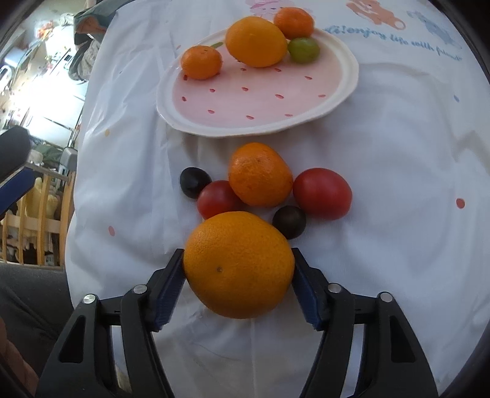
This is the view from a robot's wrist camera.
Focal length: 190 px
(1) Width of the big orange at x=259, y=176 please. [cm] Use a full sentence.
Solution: To fit around the big orange at x=259, y=176, the fingers should spread 4.2 cm.
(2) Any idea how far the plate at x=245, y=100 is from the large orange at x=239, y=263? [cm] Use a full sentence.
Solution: The plate at x=245, y=100 and the large orange at x=239, y=263 are 14.2 cm apart.
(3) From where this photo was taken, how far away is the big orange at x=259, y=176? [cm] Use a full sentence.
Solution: Judging by eye, the big orange at x=259, y=176 is 10.5 cm from the camera.
